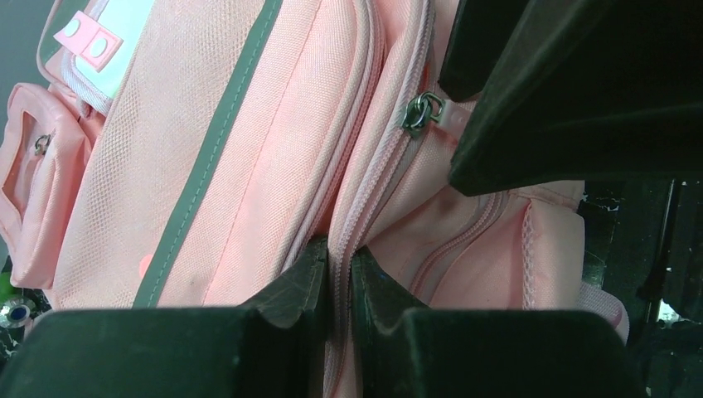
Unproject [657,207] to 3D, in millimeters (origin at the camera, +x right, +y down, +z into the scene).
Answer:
(194, 3, 219)

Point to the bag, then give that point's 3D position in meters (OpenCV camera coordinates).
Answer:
(249, 123), at (-0.039, -0.032, 0.145)

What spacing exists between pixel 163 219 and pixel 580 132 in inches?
6.34

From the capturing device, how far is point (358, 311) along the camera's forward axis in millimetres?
74

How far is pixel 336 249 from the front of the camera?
0.396ft

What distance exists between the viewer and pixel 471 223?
15.3cm

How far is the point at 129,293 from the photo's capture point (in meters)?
0.17

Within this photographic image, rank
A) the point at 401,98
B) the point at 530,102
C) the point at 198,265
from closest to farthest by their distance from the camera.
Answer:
the point at 530,102
the point at 401,98
the point at 198,265

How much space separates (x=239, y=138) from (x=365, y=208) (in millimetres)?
63

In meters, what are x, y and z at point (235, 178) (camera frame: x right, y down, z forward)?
(-0.044, -0.010, 0.144)

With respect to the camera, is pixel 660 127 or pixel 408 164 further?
pixel 408 164

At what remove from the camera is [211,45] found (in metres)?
0.15

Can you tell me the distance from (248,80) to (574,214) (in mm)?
161

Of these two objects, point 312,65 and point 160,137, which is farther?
point 160,137

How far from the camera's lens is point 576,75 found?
0.205ft

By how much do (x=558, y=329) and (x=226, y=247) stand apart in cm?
12.7

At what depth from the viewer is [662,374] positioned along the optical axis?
201mm

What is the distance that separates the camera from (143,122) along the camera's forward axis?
16.6cm
